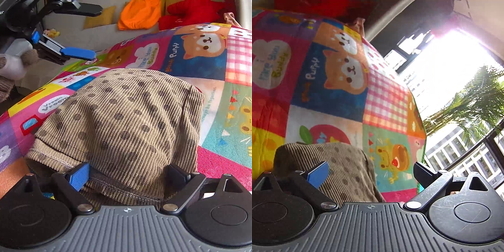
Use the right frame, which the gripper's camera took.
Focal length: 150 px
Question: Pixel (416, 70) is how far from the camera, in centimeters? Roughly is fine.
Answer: 256 centimeters, roughly.

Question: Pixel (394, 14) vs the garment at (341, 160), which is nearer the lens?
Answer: The garment at (341, 160) is closer to the camera.

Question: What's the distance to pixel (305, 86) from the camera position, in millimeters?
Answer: The depth is 312 millimeters.

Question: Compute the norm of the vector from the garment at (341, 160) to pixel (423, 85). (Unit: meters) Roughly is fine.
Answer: Approximately 2.59 meters.

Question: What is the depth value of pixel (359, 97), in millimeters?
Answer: Approximately 396 millimeters.

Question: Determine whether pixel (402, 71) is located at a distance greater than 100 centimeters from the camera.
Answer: yep

